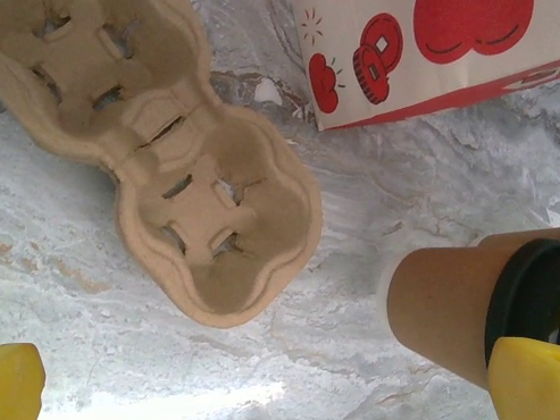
If I'm looking through this camera, how far away is the two-slot pulp cup carrier at pixel (132, 141)? No need to be exact.
Answer: I'd say 21 cm.
Can you tell if point (495, 209) is closer to the camera than point (362, 137)? (Y/N)
Answer: N
distance the two-slot pulp cup carrier at pixel (132, 141) and point (194, 68)
No need to be exact.
Answer: It comes to 5 cm.
Is the gap between the camera and point (368, 40) smaller than 40 cm? (Y/N)
Answer: Y
Camera distance of point (542, 250)? No need to be exact.
Answer: Roughly 22 cm.
Give the depth of point (410, 59) relative to the camera. No need to be exact.
Answer: About 25 cm.
